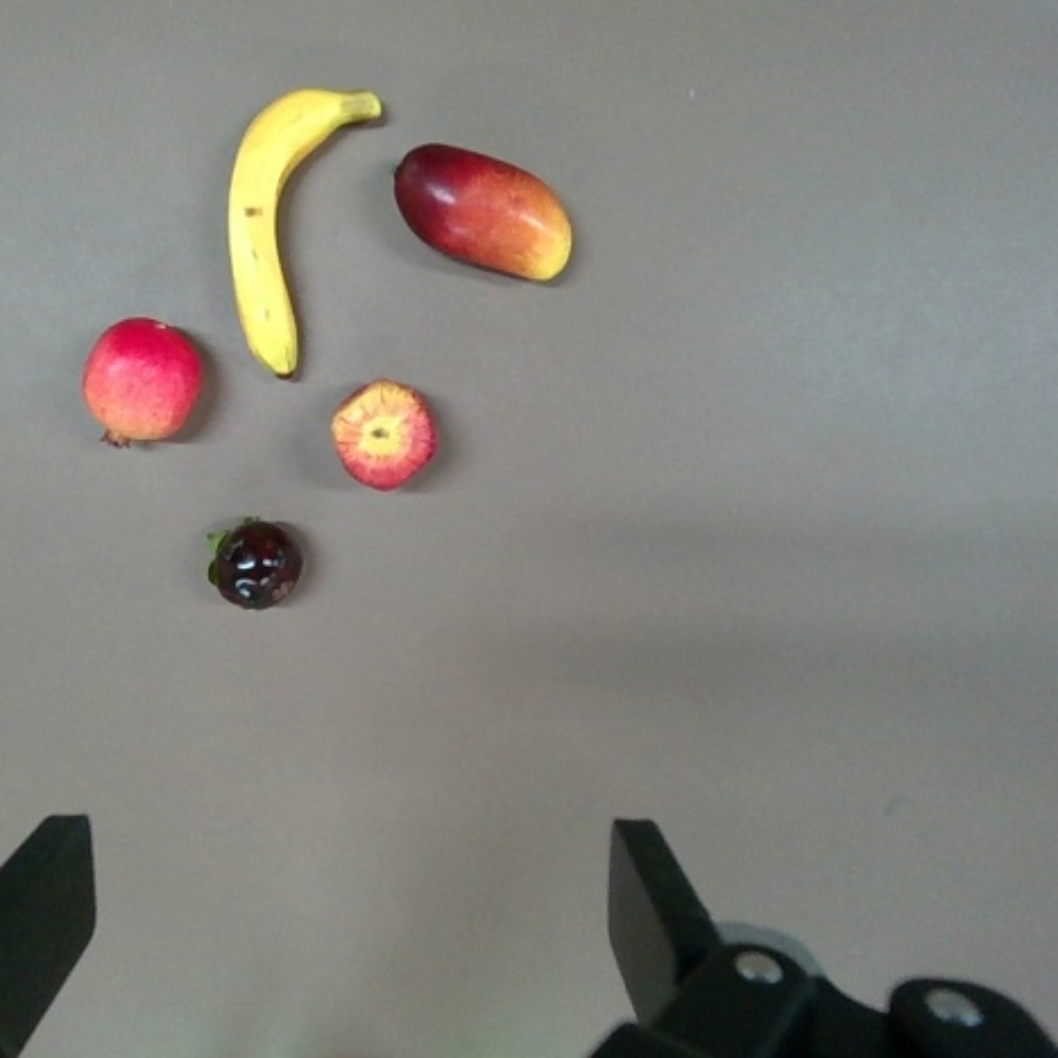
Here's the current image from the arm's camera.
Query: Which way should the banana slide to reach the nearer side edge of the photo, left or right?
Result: left
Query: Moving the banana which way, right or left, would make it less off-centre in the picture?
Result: right
